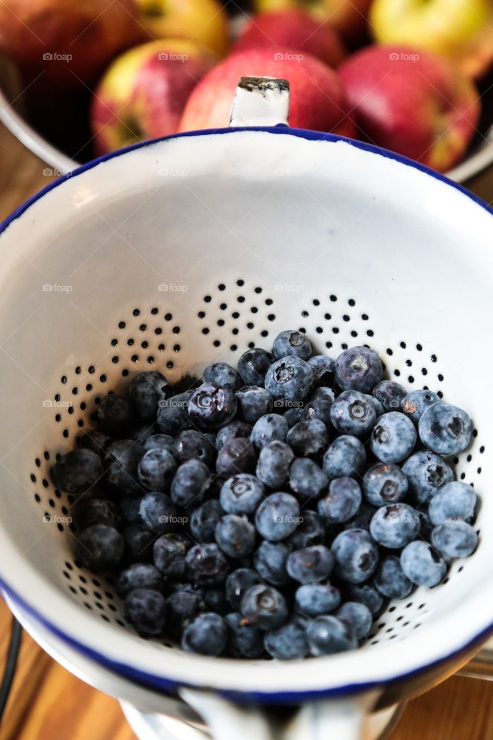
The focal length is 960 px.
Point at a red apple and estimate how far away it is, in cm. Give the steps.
Position in the image: (271, 63)
Opposite edges: (195, 89), (343, 92)
Apparent size = sqrt((343 - 195)^2 + (92 - 89)^2) = 148 px
Actual size ≈ 6.3 cm
Distance from the camera = focal length * actual size / apparent size = 960 * 6.3 / 148 = 40.9 cm
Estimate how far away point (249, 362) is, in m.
0.368
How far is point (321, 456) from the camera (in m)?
0.344
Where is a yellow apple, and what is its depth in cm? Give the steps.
Position in the image: (147, 92)
Opposite edges: (95, 139), (197, 44)
Apparent size = sqrt((197 - 95)^2 + (139 - 44)^2) = 139 px
Actual size ≈ 6.4 cm
Distance from the camera = focal length * actual size / apparent size = 960 * 6.4 / 139 = 44.2 cm
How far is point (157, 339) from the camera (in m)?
0.371
